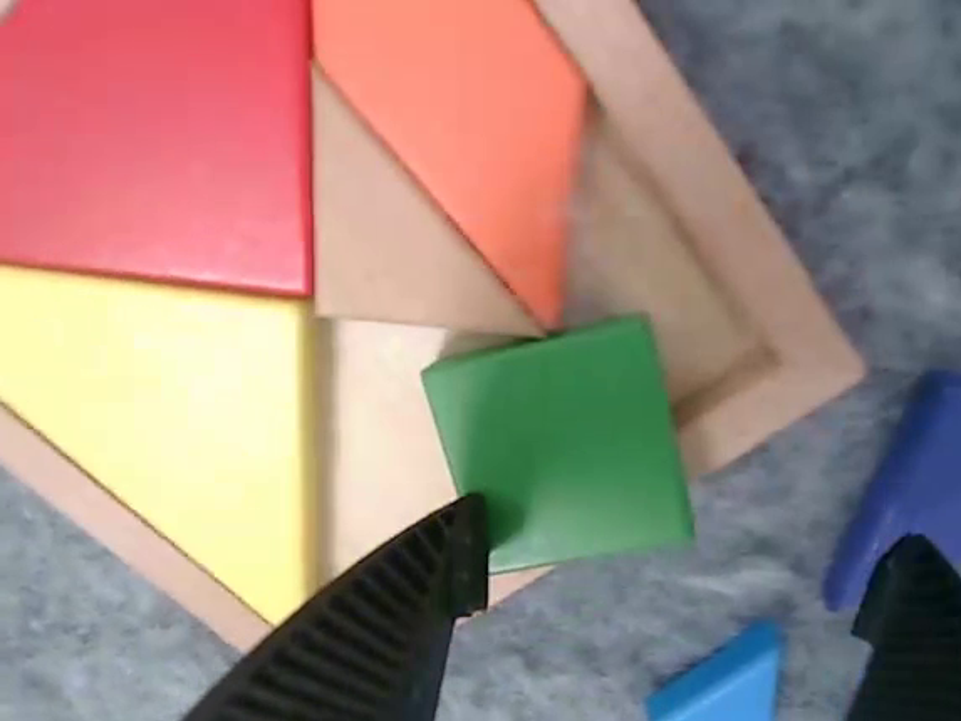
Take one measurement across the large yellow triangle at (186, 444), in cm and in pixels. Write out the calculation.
True span ≈ 4.4 cm
Opposite edges: (50, 442), (315, 446)
Apparent span = √((315 - 50)² + (446 - 442)²) = 265 px
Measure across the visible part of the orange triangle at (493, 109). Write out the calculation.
True span ≈ 2.5 cm
Opposite edges: (414, 178), (563, 50)
Apparent span = √((563 - 414)² + (178 - 50)²) = 196 px
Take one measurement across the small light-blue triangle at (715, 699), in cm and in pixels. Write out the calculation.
True span ≈ 2.4 cm
Opposite edges: (655, 691), (776, 709)
Apparent span = √((776 - 655)² + (709 - 691)²) = 122 px
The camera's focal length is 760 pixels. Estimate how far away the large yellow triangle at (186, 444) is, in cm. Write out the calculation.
Depth = focal length · true span / apparent span = 760 · 4.4 / 265 = 12.6 cm
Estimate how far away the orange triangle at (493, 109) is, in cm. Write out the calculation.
Depth = focal length · true span / apparent span = 760 · 2.5 / 196 = 9.7 cm
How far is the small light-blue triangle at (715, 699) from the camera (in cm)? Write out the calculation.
Depth = focal length · true span / apparent span = 760 · 2.4 / 122 = 15.0 cm
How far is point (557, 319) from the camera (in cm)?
11.7
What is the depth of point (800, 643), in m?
0.153
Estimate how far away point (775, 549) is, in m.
0.142
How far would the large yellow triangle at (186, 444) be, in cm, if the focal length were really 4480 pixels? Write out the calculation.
Depth = focal length · true span / apparent span = 4480 · 4.4 / 265 = 74.4 cm
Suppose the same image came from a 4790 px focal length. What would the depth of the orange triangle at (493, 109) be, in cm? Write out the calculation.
Depth = focal length · true span / apparent span = 4790 · 2.5 / 196 = 61.1 cm
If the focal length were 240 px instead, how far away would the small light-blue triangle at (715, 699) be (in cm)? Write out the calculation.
Depth = focal length · true span / apparent span = 240 · 2.4 / 122 = 4.7 cm
